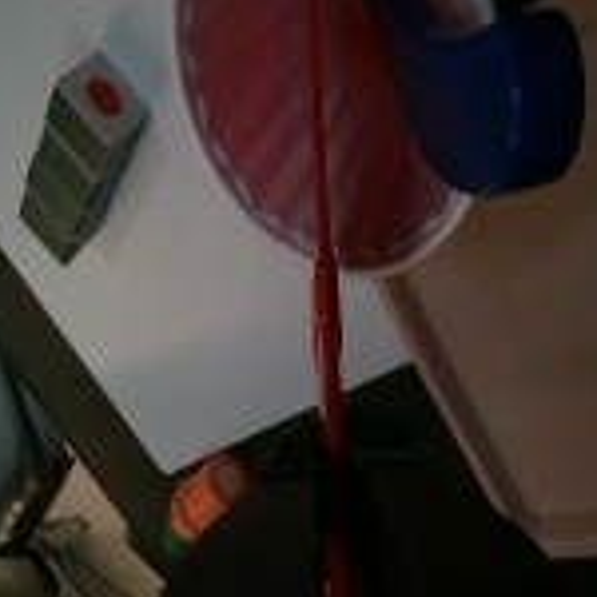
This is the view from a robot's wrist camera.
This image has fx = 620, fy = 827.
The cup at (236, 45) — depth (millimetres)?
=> 218 millimetres.
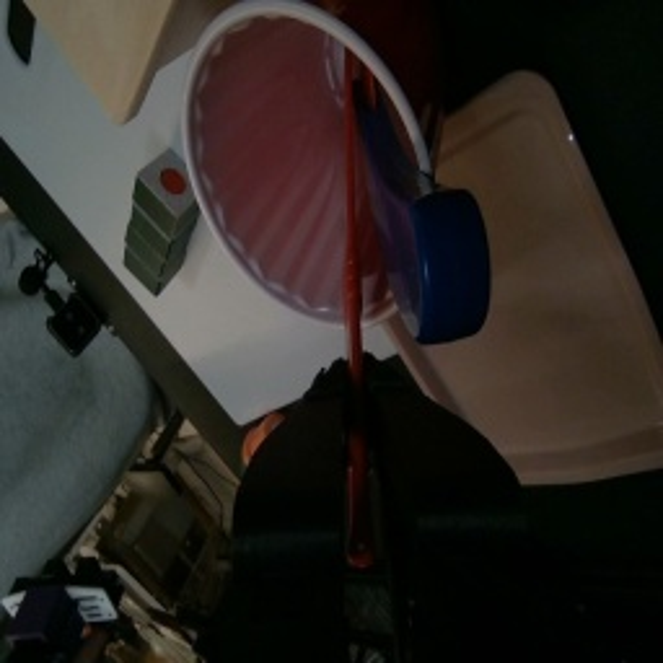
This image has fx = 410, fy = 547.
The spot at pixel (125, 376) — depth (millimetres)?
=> 798 millimetres.
